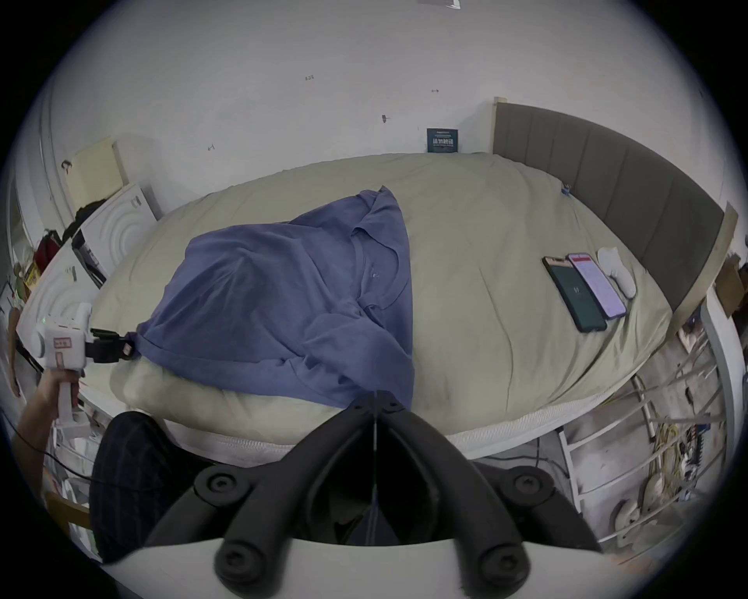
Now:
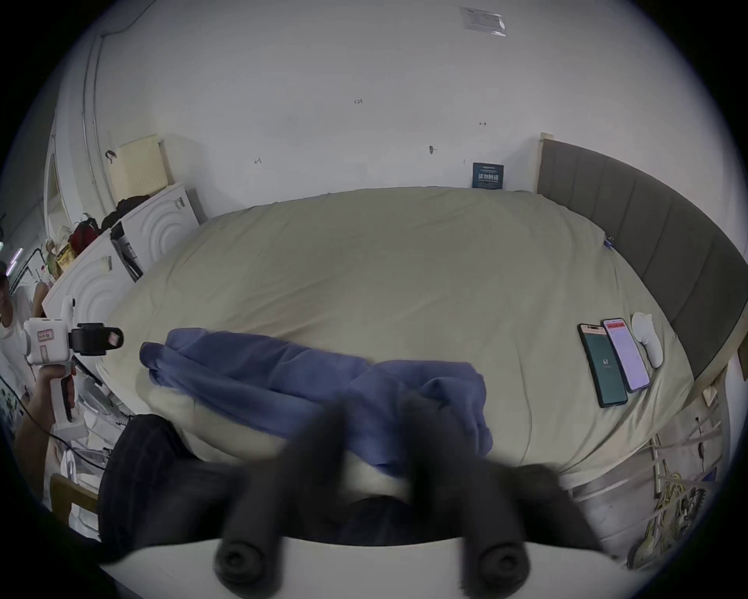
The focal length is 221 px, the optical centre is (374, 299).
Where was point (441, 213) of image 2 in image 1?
[397, 174]
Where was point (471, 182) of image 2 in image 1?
[426, 147]
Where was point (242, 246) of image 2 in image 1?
[201, 229]
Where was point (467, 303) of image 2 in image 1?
[427, 246]
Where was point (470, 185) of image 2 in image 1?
[426, 150]
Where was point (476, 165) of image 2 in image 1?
[430, 131]
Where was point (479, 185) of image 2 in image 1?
[435, 149]
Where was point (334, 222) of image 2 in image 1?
[290, 193]
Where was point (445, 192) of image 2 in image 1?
[400, 157]
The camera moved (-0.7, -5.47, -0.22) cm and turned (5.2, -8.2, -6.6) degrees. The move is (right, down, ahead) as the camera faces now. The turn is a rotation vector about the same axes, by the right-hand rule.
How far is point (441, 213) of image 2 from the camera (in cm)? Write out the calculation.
Same point in image 1: (397, 174)
Lens distortion: too large to triangulate
Depth by eye: about 67.8 cm
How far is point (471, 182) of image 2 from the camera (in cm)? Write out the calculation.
Same point in image 1: (426, 147)
Lens distortion: too large to triangulate
Depth by eye: about 101.5 cm
